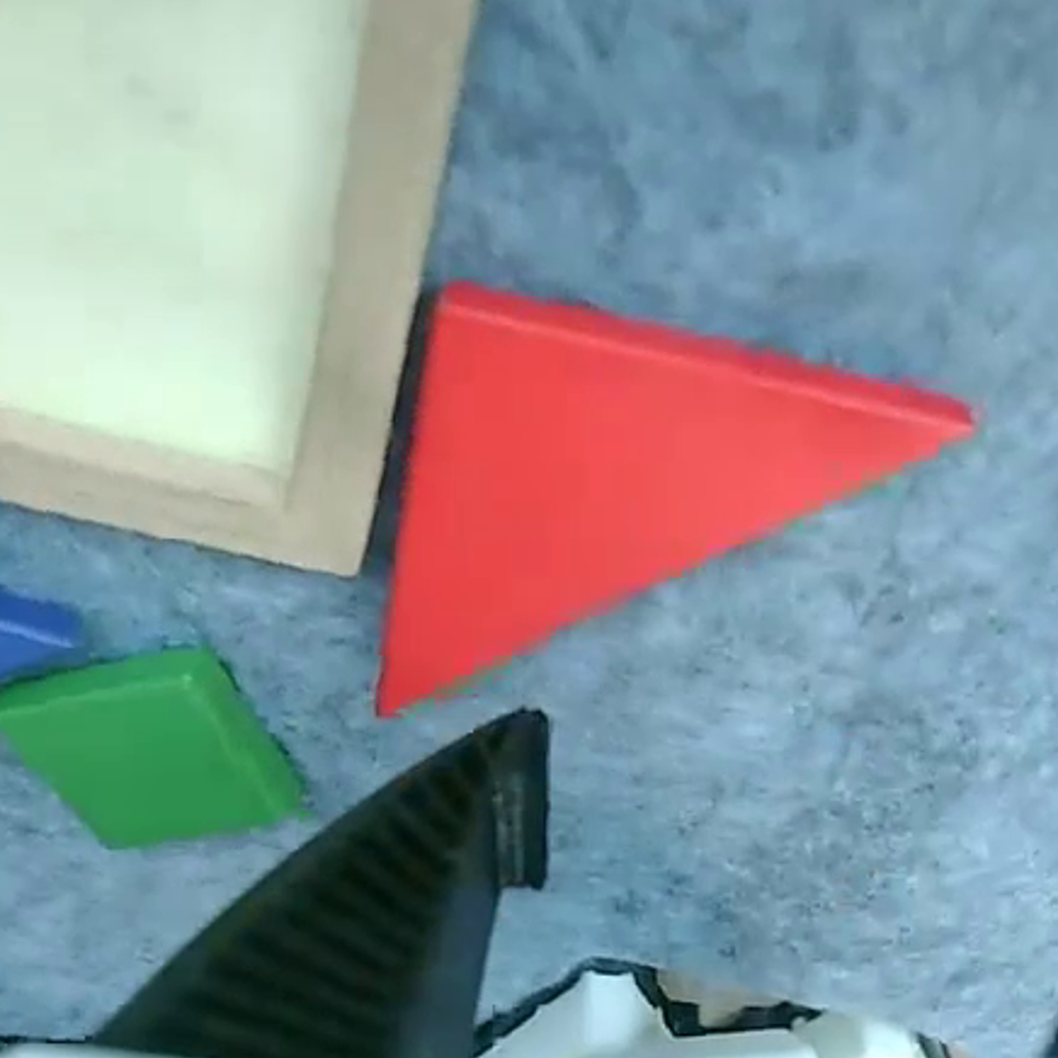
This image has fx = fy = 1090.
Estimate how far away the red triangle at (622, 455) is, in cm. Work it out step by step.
Physical span ≈ 4.1 cm
Edge pixels: (548, 300), (679, 572)
Span in the image = √((679 - 548)² + (572 - 300)²) = 302 px
Distance from the camera = focal length × physical span / span in the image = 1090 × 4.1 / 302 = 14.8 cm
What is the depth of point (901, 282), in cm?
13.5
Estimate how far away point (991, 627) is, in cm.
16.7
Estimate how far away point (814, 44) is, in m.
0.12
